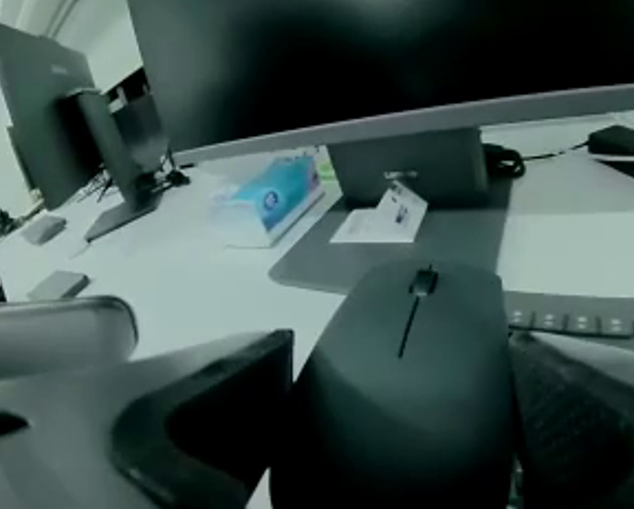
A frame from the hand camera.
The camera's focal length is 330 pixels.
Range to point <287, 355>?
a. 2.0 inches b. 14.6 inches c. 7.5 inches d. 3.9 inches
d
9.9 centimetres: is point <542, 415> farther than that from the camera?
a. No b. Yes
a
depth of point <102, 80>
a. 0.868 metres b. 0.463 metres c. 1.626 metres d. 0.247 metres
c
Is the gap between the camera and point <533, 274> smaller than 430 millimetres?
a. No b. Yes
b
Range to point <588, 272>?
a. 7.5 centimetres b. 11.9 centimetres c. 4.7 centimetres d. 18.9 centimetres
d
